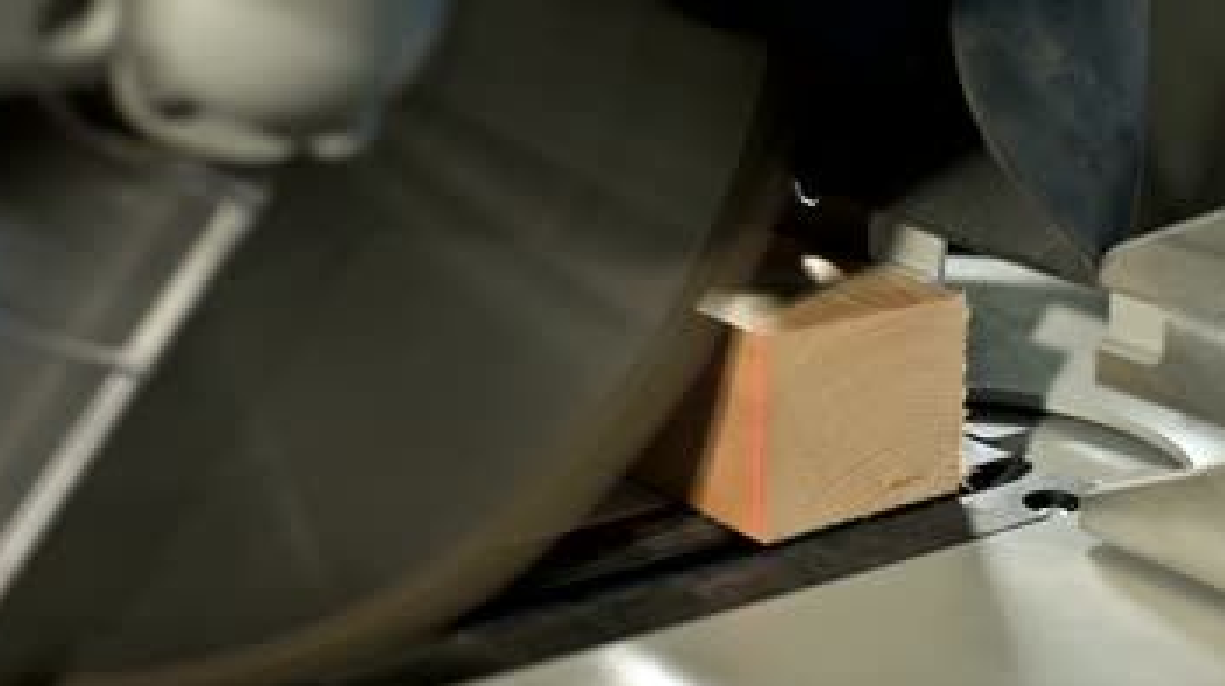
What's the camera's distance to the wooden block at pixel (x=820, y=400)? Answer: 113.2 cm
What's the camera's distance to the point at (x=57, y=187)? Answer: 94.0 cm
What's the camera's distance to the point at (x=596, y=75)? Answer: 104.3 cm
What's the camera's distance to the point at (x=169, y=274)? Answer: 93.7 cm
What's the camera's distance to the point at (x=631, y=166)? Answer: 106.0 cm
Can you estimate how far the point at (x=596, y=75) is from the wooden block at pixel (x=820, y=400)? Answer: 14.8 cm
